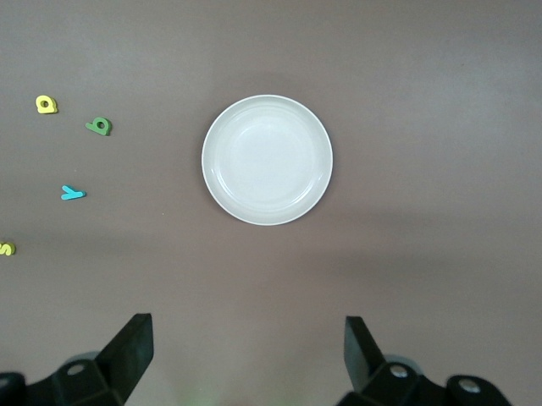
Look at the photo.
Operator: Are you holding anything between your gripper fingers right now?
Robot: No, nothing.
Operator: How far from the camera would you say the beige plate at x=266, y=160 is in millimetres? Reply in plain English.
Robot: It's about 515 mm away.
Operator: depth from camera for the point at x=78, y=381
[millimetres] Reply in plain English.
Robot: The depth is 100 mm.
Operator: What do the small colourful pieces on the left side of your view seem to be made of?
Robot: They look like they are made of plastic or foam.
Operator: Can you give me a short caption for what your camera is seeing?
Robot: White plate and small colourful letter-like pieces below a gripper
